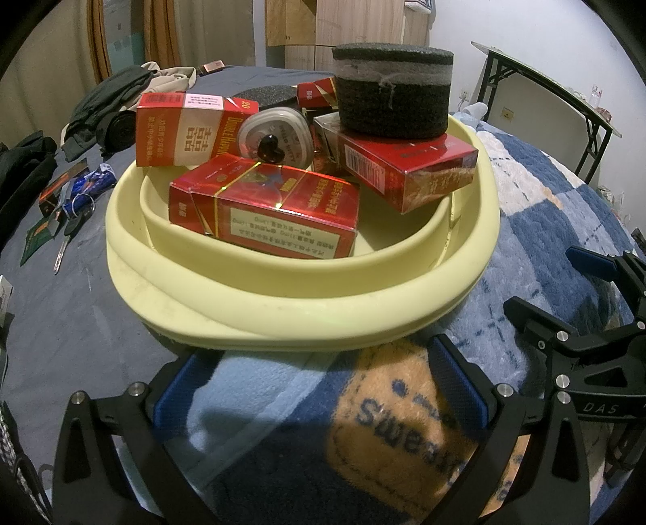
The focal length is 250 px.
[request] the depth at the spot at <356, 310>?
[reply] 0.073 metres
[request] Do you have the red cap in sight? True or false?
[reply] false
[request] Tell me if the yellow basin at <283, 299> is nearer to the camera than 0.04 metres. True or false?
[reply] false
